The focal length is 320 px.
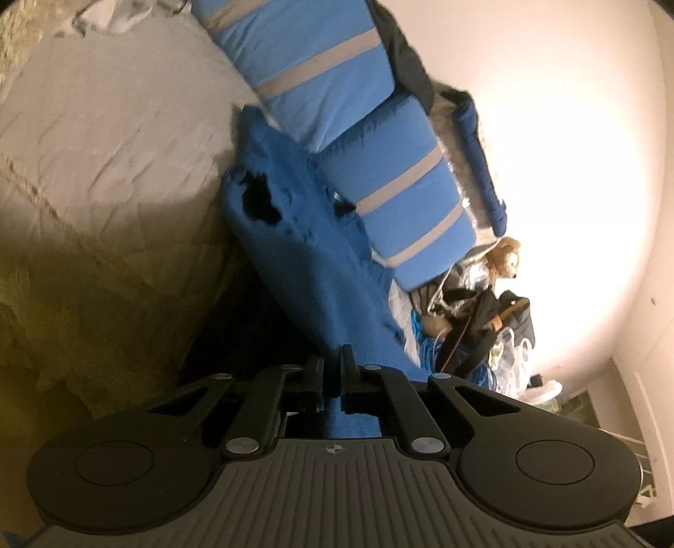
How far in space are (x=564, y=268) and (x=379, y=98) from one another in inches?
54.21

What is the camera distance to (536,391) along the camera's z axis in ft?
5.573

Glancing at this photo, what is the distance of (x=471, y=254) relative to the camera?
104.1 cm

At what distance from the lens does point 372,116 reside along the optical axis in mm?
623

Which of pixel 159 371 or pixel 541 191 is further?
pixel 541 191

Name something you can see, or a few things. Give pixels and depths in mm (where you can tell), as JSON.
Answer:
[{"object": "teddy bear", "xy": [501, 257], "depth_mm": 1131}, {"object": "blue garment", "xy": [320, 270]}]

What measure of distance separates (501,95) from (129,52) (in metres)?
1.037

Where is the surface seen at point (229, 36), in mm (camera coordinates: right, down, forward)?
(-189, -437, 405)

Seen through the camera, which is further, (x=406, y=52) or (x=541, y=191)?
(x=541, y=191)

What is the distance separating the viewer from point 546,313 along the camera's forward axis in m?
1.594

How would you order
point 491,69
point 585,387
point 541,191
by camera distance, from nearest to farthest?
point 491,69
point 541,191
point 585,387

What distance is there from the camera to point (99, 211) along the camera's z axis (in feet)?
0.509

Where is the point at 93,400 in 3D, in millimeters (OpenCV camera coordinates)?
(-129, 63, 119)

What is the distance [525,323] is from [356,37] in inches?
52.35

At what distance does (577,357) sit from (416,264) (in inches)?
99.93

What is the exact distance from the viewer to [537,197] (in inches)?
41.14

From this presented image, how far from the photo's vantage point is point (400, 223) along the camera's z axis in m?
0.774

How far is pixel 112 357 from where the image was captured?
13.9cm
